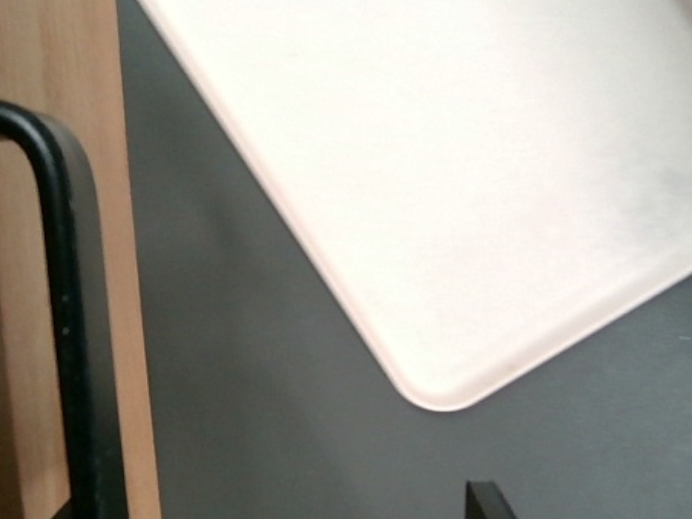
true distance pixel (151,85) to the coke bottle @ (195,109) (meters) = can't see any coke bottle
